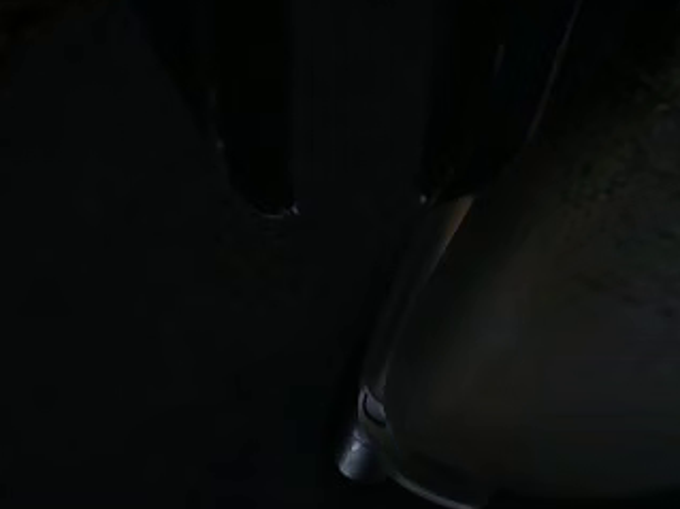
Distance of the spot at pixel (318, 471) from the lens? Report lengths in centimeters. 56.3 cm
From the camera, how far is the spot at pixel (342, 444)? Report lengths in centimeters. 56.6 cm
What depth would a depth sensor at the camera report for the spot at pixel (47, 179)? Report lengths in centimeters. 62.5 cm
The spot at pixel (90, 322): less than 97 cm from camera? Yes
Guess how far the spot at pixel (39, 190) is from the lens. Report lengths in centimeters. 62.2 cm
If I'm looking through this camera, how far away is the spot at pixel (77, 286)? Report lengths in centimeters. 60.1 cm
